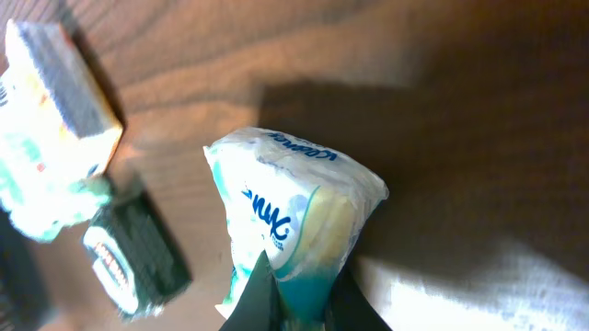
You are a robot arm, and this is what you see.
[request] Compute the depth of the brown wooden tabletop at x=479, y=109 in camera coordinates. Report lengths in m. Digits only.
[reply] 0.07
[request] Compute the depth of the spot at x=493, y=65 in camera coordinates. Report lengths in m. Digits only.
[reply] 0.06
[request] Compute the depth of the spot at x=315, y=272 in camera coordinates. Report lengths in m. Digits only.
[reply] 0.07
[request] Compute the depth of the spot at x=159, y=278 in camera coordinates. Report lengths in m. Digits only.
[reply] 0.16
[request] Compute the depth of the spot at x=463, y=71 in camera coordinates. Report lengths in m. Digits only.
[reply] 0.07
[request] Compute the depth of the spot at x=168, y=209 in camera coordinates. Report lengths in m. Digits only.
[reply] 0.16
